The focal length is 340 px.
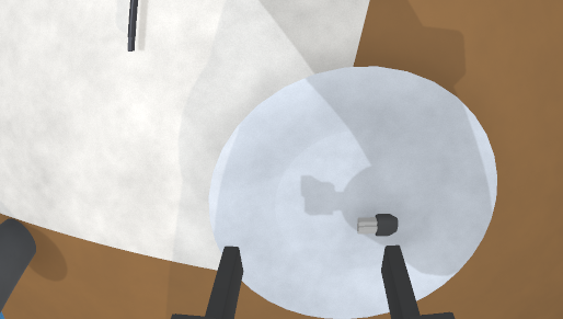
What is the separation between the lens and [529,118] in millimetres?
229

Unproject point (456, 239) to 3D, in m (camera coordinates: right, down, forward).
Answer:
(0.151, 0.068, 0.261)

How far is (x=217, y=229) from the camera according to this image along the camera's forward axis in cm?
25.7

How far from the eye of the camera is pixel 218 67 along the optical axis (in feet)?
0.751

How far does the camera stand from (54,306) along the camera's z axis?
0.355 m

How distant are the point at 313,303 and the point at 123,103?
0.237 metres

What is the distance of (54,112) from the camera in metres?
0.246

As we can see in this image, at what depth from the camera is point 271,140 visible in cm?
23.6

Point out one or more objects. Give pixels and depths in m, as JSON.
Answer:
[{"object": "plug", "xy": [378, 225], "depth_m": 0.255}, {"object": "plate", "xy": [345, 175], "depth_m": 0.254}]

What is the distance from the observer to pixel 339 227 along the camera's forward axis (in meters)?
0.273

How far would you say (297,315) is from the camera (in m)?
0.327

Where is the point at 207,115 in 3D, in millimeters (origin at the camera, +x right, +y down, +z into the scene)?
(-54, -32, 244)

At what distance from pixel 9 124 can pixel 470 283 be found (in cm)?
49.2

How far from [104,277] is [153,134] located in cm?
18.8
